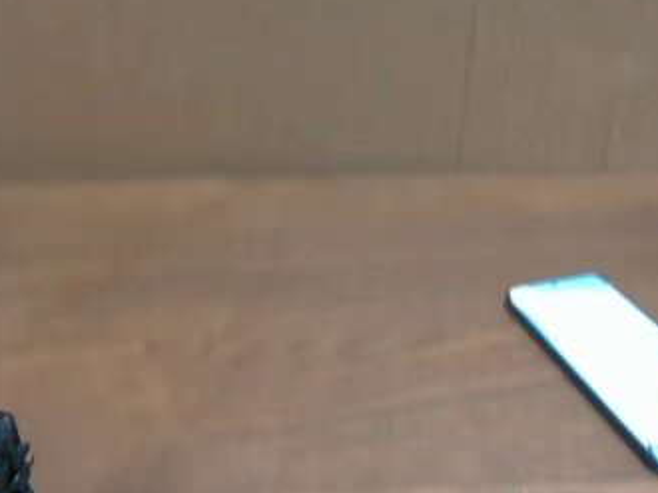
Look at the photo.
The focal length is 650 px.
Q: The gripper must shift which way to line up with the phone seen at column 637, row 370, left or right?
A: right
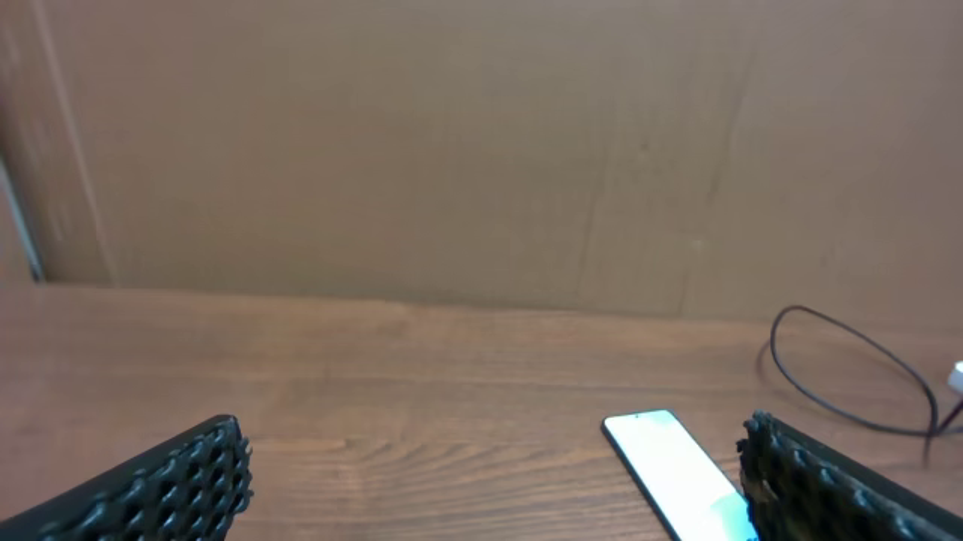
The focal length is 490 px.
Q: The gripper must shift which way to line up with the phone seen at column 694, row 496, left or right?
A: right
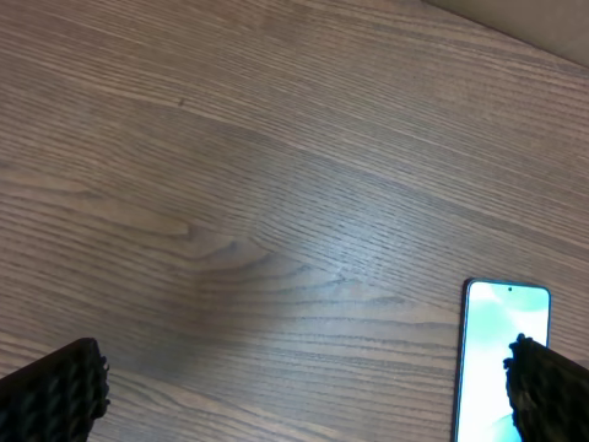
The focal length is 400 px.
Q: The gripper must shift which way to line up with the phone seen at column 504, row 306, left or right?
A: right
